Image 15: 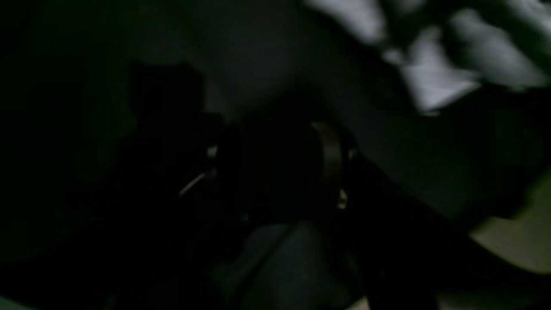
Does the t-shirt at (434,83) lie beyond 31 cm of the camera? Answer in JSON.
{"answer": false}
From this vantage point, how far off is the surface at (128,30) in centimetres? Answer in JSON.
{"answer_cm": 12.7}
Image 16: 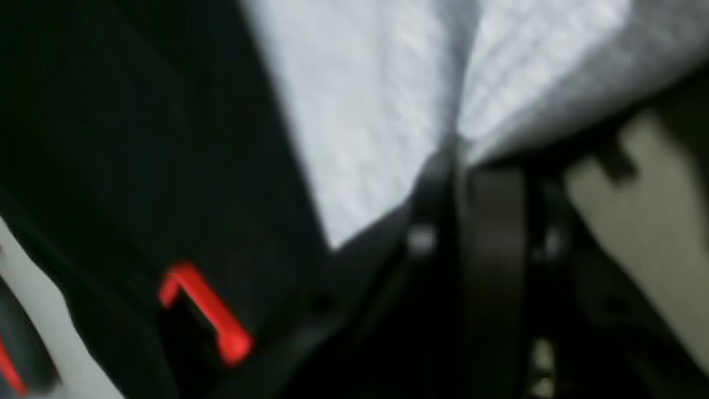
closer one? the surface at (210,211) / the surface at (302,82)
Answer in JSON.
{"answer": "surface at (302,82)"}
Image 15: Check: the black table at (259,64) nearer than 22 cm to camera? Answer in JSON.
{"answer": true}
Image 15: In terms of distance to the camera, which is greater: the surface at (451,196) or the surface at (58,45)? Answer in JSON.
{"answer": "surface at (451,196)"}
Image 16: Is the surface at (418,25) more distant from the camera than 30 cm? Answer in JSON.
{"answer": false}
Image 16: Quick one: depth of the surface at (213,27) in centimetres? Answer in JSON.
{"answer_cm": 24.0}
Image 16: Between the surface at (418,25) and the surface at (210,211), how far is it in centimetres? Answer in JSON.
{"answer_cm": 14.2}
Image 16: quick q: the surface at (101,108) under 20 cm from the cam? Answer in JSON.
{"answer": false}
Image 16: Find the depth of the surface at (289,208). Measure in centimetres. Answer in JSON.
{"answer_cm": 25.4}
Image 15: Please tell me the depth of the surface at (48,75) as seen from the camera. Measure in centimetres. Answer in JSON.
{"answer_cm": 12.5}
